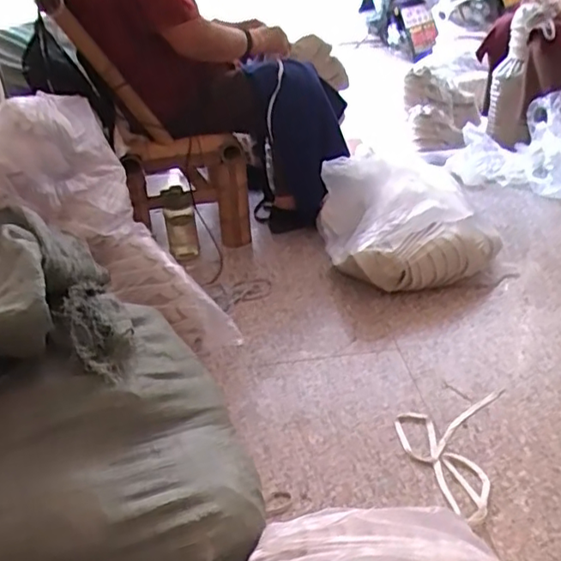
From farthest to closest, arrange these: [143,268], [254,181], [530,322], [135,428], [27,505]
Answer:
[254,181]
[530,322]
[143,268]
[135,428]
[27,505]

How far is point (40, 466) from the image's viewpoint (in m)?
0.66

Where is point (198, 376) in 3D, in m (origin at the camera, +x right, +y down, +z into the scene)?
(-0.122, 0.142, 0.891)

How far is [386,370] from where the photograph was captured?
122.6cm

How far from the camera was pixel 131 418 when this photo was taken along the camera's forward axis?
2.423 ft

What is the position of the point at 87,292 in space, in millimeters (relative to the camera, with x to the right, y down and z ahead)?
(-250, 16, 779)

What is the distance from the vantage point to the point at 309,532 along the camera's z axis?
727 millimetres

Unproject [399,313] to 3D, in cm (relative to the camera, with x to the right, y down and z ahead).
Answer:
(27.9, 7.8, 141.0)

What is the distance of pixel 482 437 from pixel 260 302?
593mm

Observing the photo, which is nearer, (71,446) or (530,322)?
(71,446)

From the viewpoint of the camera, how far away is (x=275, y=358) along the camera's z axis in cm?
125.1

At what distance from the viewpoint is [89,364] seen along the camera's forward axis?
73.7 centimetres

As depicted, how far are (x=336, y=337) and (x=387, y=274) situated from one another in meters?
0.21

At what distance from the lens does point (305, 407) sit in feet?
3.73

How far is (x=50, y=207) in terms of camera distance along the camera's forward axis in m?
0.98

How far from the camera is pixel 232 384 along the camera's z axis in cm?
119.4

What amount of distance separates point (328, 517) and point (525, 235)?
1245 millimetres

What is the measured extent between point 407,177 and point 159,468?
1082mm

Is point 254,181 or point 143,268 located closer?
point 143,268

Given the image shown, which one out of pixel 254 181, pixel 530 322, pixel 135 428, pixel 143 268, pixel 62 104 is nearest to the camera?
pixel 135 428

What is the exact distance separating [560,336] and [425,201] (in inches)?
17.86

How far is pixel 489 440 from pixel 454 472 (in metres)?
0.10
